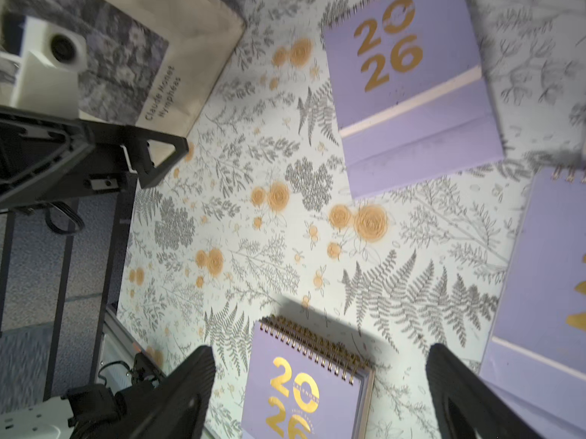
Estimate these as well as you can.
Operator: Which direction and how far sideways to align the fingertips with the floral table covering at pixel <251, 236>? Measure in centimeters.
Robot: From here, 10.5 centimeters to the left.
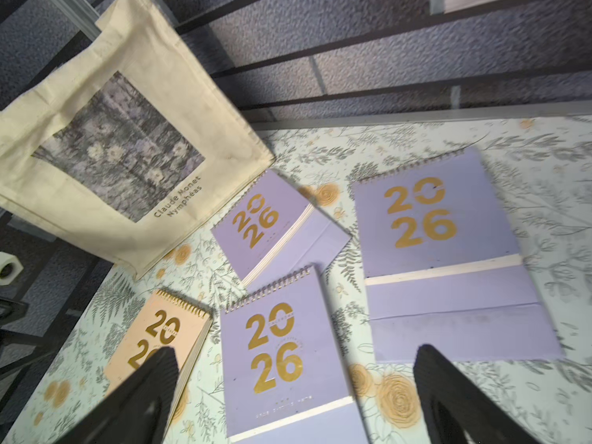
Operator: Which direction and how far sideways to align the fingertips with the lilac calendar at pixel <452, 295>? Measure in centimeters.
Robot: From here, 16.0 centimeters to the right.
